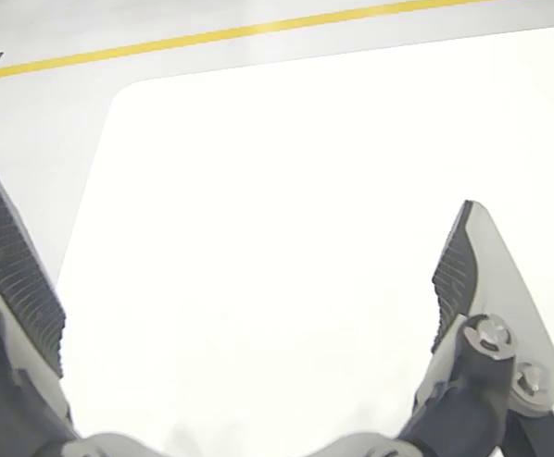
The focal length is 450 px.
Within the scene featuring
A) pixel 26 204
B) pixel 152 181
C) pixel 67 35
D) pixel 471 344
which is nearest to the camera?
pixel 471 344

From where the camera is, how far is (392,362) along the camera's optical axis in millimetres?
245

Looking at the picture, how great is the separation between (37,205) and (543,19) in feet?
6.507

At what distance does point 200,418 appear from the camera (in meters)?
0.234

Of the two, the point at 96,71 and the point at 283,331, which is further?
the point at 96,71

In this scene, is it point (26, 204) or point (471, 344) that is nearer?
point (471, 344)

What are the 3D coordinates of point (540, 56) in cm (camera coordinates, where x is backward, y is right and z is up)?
(-39.3, 23.7, 15.4)

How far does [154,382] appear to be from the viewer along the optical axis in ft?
0.810

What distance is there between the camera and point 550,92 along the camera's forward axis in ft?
1.189

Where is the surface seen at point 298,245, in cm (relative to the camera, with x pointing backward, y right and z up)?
(-29.5, 1.4, -1.1)

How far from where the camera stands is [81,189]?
52.95 inches

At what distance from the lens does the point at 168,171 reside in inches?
13.63

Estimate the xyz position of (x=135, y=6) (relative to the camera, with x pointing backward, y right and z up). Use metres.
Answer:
(-2.212, -0.751, 1.185)

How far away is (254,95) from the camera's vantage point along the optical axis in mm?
398

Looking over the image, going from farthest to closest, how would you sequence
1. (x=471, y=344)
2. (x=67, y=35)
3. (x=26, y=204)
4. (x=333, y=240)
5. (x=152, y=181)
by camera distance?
(x=67, y=35), (x=26, y=204), (x=152, y=181), (x=333, y=240), (x=471, y=344)

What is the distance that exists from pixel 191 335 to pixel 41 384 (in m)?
0.180

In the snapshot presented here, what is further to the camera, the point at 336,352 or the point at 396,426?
the point at 336,352

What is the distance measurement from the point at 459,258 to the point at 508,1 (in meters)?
2.183

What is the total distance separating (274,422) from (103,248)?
16.3cm

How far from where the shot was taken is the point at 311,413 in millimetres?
232

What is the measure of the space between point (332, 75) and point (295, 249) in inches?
7.75

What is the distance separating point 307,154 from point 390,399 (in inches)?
7.31

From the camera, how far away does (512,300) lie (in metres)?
0.098
